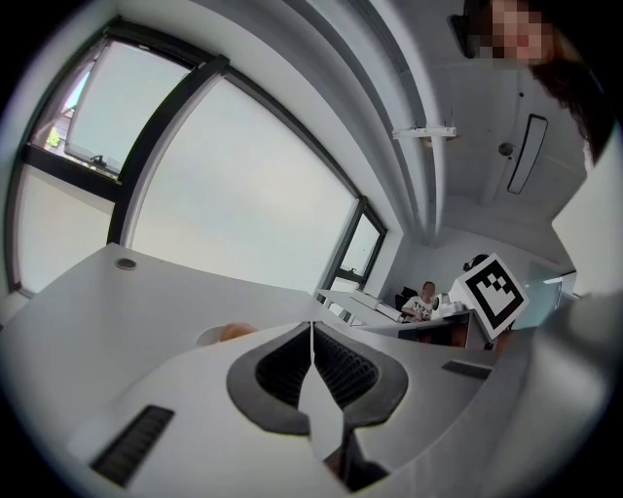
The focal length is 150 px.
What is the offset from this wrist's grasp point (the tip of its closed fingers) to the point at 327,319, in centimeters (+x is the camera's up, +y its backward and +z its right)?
(-23.6, -45.8, 5.6)

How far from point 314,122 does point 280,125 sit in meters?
0.229

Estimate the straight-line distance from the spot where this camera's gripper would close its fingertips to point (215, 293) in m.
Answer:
0.423

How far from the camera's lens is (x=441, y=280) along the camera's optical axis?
210.8 centimetres

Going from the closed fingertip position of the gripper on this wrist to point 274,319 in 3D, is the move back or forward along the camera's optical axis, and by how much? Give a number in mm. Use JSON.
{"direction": "forward", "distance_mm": 303}

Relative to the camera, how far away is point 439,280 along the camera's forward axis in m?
2.130

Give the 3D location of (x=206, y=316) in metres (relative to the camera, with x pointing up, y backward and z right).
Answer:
(-0.157, -0.281, -0.244)

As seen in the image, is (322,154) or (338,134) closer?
(338,134)

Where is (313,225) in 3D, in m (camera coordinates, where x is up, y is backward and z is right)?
(0.210, -1.252, 0.017)

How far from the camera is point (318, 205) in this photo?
4.021 feet

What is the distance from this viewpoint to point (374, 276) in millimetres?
2043

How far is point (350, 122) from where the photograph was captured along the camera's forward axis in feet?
2.421

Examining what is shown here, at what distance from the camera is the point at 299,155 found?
964 mm

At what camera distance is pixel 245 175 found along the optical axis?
0.783 meters

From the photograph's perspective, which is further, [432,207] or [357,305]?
[432,207]

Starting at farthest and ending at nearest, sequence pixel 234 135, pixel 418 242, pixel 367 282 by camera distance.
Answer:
pixel 418 242, pixel 367 282, pixel 234 135

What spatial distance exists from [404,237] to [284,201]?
1.911m

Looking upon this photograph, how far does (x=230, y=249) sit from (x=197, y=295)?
57.0cm

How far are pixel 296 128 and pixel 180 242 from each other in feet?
3.332

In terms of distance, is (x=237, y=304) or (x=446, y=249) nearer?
(x=237, y=304)

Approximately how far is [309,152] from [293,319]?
1.122 meters

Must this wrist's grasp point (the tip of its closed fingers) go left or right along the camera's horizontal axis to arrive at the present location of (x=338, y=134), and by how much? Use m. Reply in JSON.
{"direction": "right", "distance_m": 0.164}

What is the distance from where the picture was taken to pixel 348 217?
1524 mm

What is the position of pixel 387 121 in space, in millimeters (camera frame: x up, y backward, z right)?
(875, -741, 515)

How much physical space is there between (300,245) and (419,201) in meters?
1.392

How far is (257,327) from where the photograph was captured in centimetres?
34.0

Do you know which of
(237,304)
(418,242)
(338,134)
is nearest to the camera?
(237,304)
